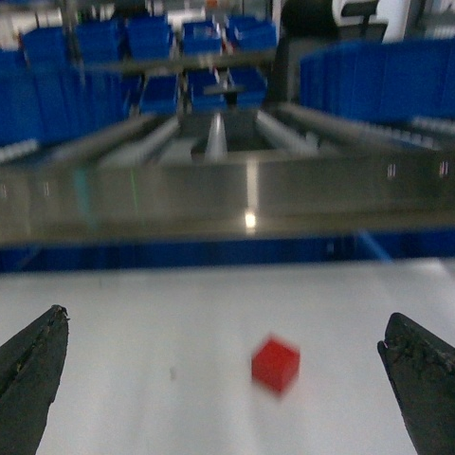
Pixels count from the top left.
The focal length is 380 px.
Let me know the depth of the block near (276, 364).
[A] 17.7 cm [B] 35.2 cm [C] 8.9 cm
[B] 35.2 cm
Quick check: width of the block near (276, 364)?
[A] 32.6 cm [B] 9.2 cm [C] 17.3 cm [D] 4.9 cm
[D] 4.9 cm
